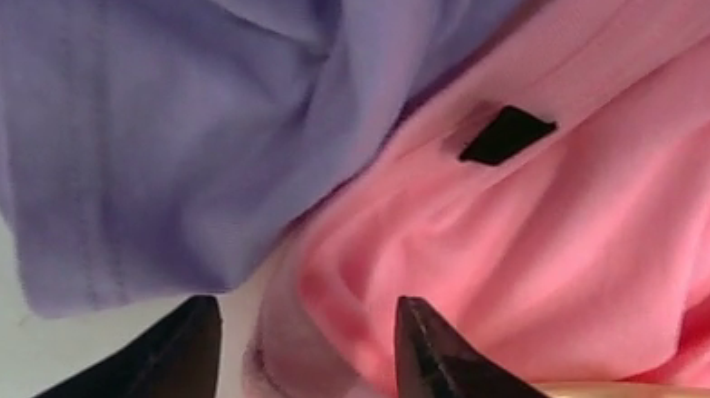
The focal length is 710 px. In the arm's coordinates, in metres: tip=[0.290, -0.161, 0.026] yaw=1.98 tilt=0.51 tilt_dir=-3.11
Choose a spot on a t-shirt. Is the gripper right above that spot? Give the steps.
T-shirt: pixel (200, 26)
Going straight down, the gripper lands at: (301, 307)
Offset right in the picture ≈ -0.017 m
Offset up in the picture ≈ 0.057 m
Picture right, in the arm's axes = (cos(yaw), sin(yaw)) = (cos(1.98), sin(1.98)) = (-0.398, 0.917)
Picture up, in the arm's axes = (-sin(yaw), cos(yaw)) = (-0.917, -0.398)
Move = offset right * picture right + offset up * picture up = -0.017 * (-0.398, 0.917) + 0.057 * (-0.917, -0.398) = (-0.046, -0.038) m
New position = tip + move = (0.290, -0.161) + (-0.046, -0.038) = (0.244, -0.199) m
Distance to move = sqrt((-0.046)^2 + (-0.038)^2) = 0.060 m
Lined up (within 0.02 m)? 0.060 >= 0.02, so no
